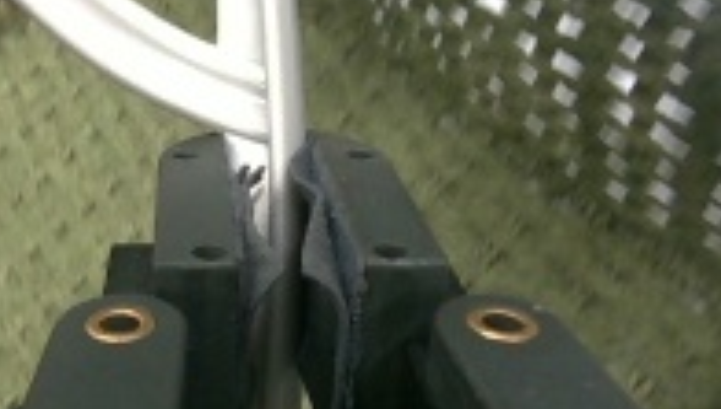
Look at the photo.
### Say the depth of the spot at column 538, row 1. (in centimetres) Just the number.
20.0

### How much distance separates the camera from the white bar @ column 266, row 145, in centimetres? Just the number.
10.6

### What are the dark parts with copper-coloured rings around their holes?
Parts of your gripper.

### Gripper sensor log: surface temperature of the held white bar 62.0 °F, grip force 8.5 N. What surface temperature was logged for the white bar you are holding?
The logged surface temperature of the white bar is 62.0 °F.

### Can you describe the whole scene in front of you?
Your dark gripper jaws, lined with a grey fabric-like material, are closed around a pale, glossy bar. Other white bars curve away towards the upper left. Behind them is a blurry olive-green textured surface, with a pattern of bright, whitish patches at the upper right.

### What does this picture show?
A dark two-jawed gripper holds a glossy white bar in front of a green textured background.

